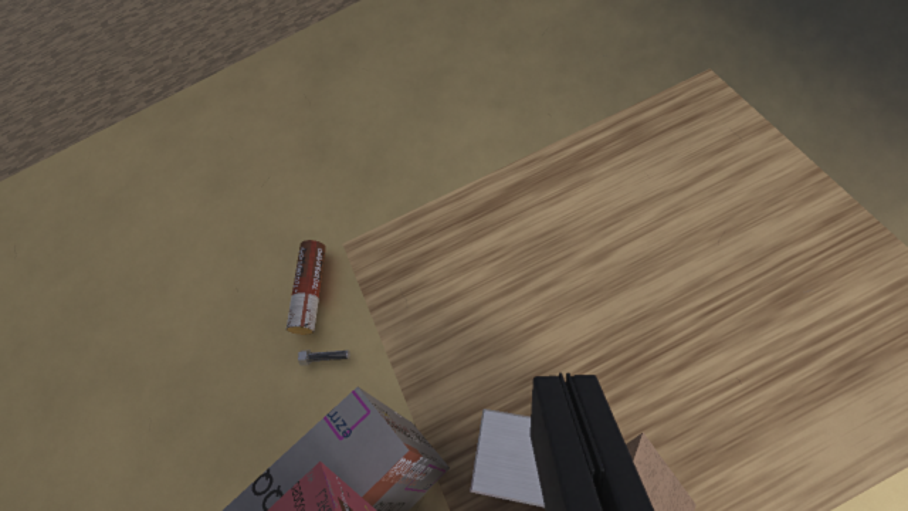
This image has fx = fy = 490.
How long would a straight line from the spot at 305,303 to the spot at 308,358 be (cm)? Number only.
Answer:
3.7
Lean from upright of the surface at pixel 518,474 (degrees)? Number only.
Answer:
90
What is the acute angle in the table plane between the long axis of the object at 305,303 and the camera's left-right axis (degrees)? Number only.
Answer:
90
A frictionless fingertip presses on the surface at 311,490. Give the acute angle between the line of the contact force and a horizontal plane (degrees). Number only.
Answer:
50
